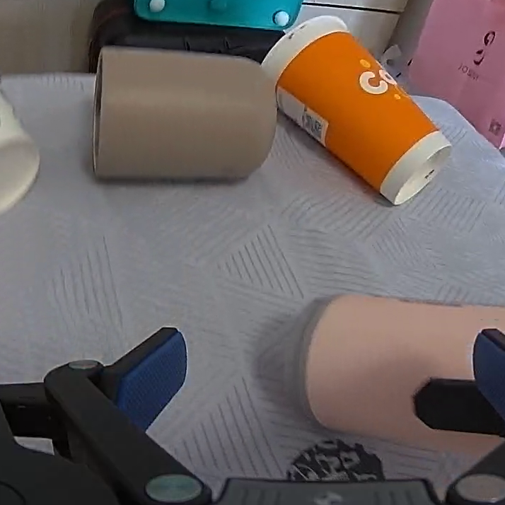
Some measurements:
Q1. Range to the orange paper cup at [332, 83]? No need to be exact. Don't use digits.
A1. thirty-six centimetres

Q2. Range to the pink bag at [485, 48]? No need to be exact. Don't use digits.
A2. ninety-nine centimetres

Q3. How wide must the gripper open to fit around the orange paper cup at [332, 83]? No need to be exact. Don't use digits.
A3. seven centimetres

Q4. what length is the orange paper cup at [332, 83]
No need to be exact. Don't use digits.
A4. fifteen centimetres

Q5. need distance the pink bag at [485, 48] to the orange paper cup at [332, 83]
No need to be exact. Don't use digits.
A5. seventy-four centimetres

